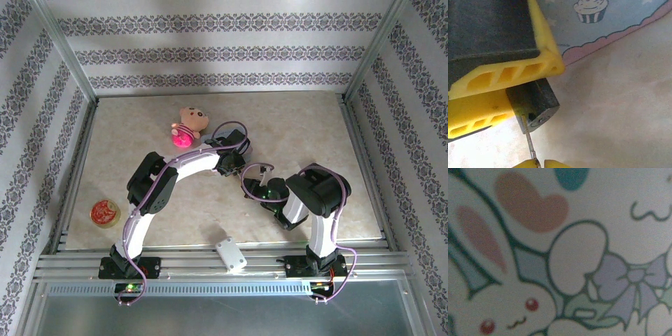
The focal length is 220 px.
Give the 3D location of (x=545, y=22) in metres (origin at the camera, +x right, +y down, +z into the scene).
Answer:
(-0.007, -0.028, 0.099)

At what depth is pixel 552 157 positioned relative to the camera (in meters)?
0.121

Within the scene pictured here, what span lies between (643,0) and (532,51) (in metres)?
0.066

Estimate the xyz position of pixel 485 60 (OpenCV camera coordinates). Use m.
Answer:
(-0.025, -0.008, 0.069)

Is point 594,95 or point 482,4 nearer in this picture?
point 482,4

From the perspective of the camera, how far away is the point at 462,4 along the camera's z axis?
0.237ft

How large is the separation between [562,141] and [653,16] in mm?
83

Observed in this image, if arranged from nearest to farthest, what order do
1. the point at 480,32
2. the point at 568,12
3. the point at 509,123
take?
the point at 480,32 → the point at 568,12 → the point at 509,123

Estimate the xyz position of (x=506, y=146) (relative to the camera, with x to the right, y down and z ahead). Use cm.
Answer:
(-3.8, 4.6, 15.2)

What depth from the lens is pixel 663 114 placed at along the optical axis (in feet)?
0.312

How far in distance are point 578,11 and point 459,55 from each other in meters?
0.070

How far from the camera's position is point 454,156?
0.196 metres

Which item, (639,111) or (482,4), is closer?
(482,4)

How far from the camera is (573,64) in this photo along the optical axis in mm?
147

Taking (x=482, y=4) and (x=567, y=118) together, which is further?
(x=567, y=118)

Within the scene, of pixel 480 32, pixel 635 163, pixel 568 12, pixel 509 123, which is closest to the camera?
pixel 480 32

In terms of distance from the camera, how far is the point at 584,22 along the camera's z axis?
0.390 feet

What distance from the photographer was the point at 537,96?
103 mm

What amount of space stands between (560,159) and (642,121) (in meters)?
0.047

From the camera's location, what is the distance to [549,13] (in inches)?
4.42

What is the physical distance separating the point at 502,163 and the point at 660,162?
0.338 ft

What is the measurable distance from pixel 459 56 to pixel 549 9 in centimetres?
6.1

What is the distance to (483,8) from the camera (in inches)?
3.04
